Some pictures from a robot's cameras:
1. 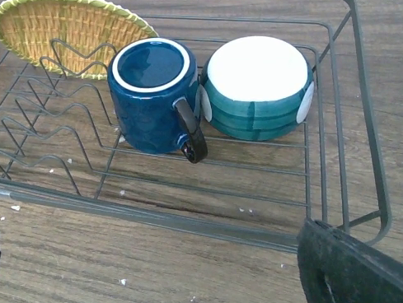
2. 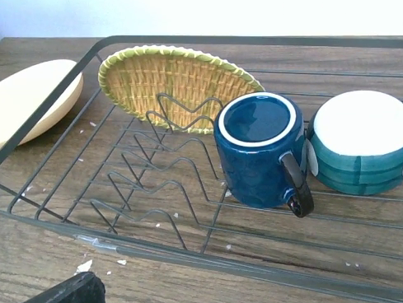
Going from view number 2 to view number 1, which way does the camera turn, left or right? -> right
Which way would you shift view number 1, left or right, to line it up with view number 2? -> right
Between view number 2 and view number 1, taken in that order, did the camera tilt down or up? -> down
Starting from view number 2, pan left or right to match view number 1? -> right
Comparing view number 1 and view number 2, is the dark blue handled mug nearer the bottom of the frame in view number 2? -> yes
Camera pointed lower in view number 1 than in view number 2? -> yes
